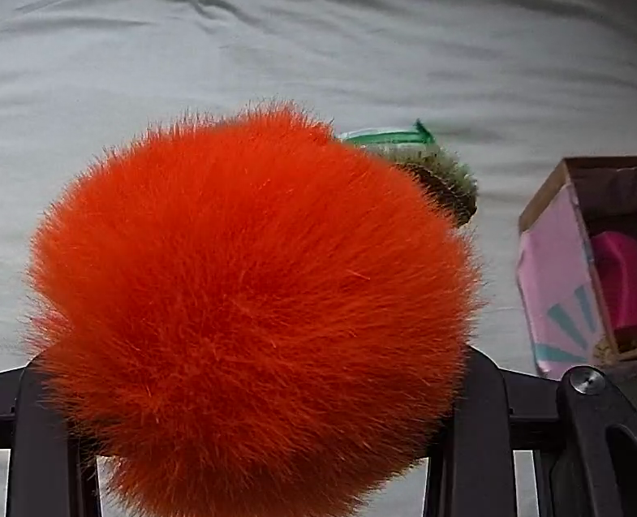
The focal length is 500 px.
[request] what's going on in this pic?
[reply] A gripper is up against a big fluffy orange ball, with a pale cloth, a bag of something green and brown, and an open box behind it.
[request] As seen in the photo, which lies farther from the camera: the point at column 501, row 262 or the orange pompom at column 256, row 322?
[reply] the point at column 501, row 262
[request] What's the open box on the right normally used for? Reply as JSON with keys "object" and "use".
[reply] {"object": "open box", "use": "storing or carrying things"}
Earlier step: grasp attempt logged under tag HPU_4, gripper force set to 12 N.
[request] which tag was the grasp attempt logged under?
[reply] The grasp attempt was logged under tag HPU_4.
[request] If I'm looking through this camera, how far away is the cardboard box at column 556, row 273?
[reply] 14.8 inches
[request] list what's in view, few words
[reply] fluffy orange ball, black gripper, clear bag with green stuff, open box with pink item, pale cloth
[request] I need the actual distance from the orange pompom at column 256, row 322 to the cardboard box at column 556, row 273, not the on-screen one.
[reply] 14.6 inches
